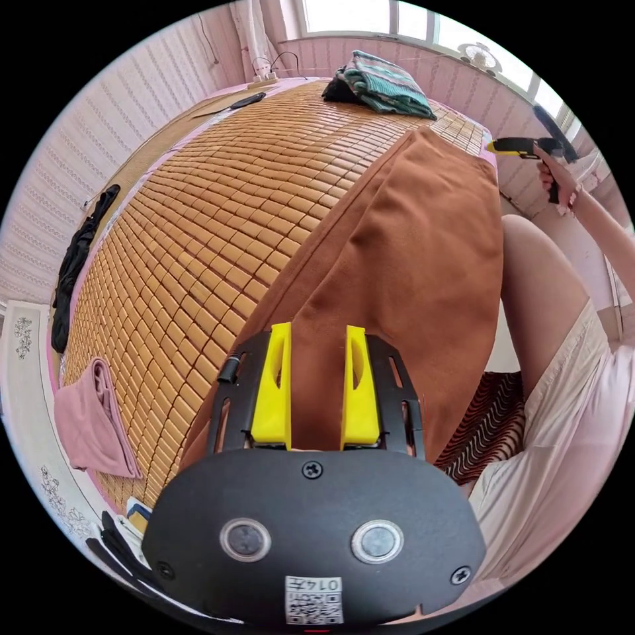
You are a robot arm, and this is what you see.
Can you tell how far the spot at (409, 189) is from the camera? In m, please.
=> Around 0.209 m.
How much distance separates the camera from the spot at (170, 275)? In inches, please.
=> Estimated at 9.4 in.
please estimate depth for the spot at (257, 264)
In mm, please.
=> Roughly 225 mm.
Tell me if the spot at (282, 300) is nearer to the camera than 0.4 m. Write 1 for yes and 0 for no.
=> 1
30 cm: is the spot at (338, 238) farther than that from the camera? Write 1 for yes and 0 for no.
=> 0
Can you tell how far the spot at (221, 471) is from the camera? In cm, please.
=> The spot at (221, 471) sits about 4.2 cm away.
